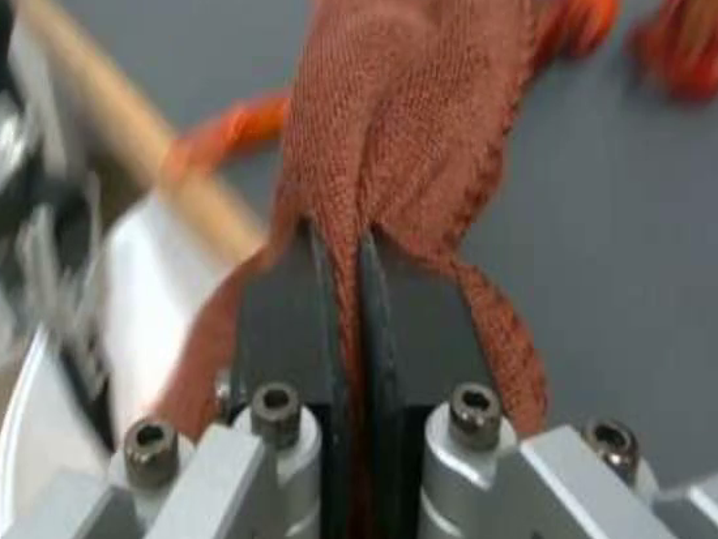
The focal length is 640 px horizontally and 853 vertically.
Q: Depth-wise, which is further back, pixel (561, 25) or pixel (426, 430)?
a) pixel (561, 25) b) pixel (426, 430)
A: a
Q: Which is further off, pixel (546, 235) or pixel (606, 13)?
a) pixel (606, 13) b) pixel (546, 235)
A: a
Q: Which is further into the scene, pixel (469, 107) or pixel (383, 401)?
a) pixel (383, 401) b) pixel (469, 107)
A: b
